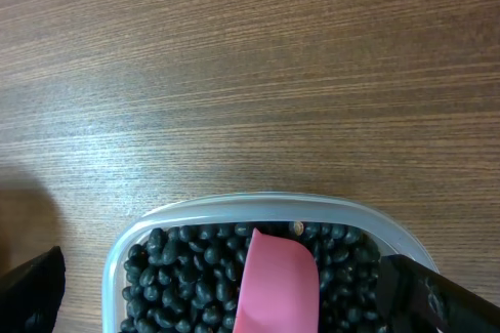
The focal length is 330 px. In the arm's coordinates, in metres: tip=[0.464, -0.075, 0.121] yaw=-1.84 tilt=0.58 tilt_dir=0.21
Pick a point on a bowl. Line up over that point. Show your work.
Bowl: at (264, 206)
Where the gripper would land: (271, 228)
Offset right in the picture ≈ 0.000 m
Offset up in the picture ≈ 0.014 m
Picture right, in the arm's axes = (cos(yaw), sin(yaw)) = (cos(-1.84), sin(-1.84)) = (-0.266, -0.964)
Picture up, in the arm's axes = (-sin(yaw), cos(yaw)) = (0.964, -0.266)
Move = offset right · picture right + offset up · picture up = 0.000 · (-0.266, -0.964) + 0.014 · (0.964, -0.266) = (0.013, -0.004) m
New position = tip + move = (0.464, -0.075) + (0.013, -0.004) = (0.477, -0.079) m
Distance to move = √(0.013² + (-0.004)²) = 0.014 m
Already lined up (within 0.02 m)? 0.014 < 0.02, so yes
